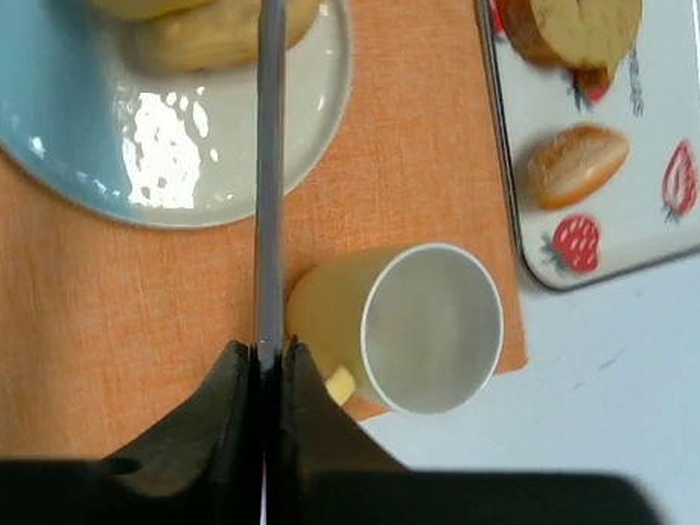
What is the projected distance from the fingertips to the plate at pixel 9,99 along the approach direction in centimeters? Answer: 16.1 cm.
The plate at pixel 9,99: left or right of the hand? Answer: Left.
